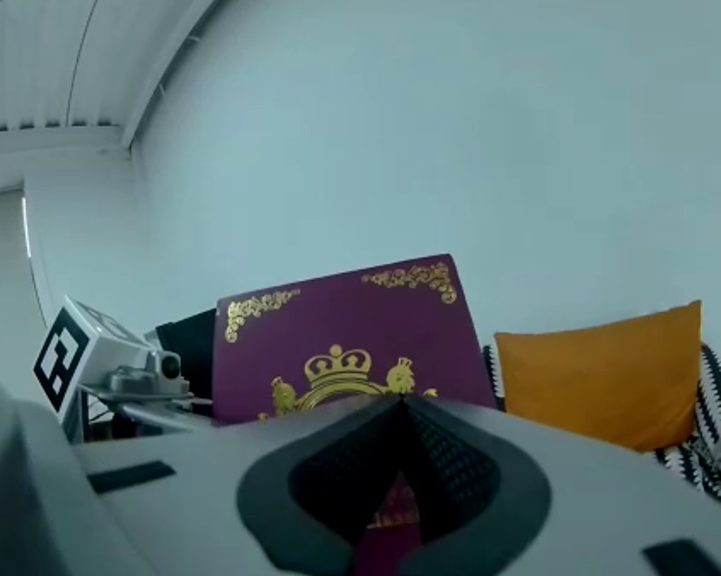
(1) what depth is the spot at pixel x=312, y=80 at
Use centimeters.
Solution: 81.0 centimeters
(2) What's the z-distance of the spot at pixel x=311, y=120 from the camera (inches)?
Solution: 34.0 inches
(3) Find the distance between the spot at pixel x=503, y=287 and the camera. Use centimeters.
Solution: 67.7 centimeters
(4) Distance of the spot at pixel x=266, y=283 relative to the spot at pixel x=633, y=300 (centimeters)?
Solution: 144.2 centimeters
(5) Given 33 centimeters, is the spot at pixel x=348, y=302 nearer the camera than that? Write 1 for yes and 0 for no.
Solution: 1
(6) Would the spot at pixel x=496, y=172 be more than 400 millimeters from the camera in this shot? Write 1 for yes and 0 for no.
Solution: 1
